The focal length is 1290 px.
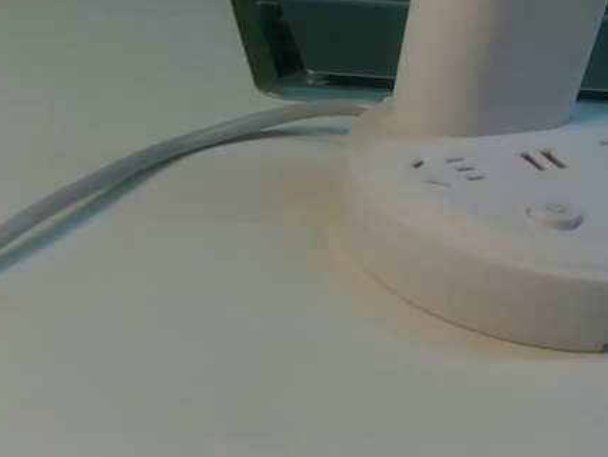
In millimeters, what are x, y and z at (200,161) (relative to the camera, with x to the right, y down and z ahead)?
(-38, -25, 478)

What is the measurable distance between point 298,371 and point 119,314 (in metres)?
0.06

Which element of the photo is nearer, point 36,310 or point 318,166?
point 36,310

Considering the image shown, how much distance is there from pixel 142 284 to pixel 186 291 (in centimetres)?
1.4

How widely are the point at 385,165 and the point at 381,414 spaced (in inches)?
3.65

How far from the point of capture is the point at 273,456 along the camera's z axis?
1.132ft

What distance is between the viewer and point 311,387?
0.37 metres

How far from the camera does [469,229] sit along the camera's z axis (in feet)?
1.30

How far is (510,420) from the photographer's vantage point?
0.37 m

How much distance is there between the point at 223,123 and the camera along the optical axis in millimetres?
505

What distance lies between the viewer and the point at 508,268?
0.39m

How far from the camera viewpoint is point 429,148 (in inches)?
17.23

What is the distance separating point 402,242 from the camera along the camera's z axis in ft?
1.32

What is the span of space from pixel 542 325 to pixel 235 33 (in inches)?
9.57

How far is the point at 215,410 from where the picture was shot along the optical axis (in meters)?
0.36

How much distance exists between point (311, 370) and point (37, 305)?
0.09 meters

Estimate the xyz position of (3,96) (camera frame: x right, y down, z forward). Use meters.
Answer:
(-0.118, -0.052, 0.506)

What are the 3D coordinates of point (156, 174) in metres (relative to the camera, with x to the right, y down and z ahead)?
(-0.053, -0.020, 0.467)

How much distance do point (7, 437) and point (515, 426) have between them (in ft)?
0.47
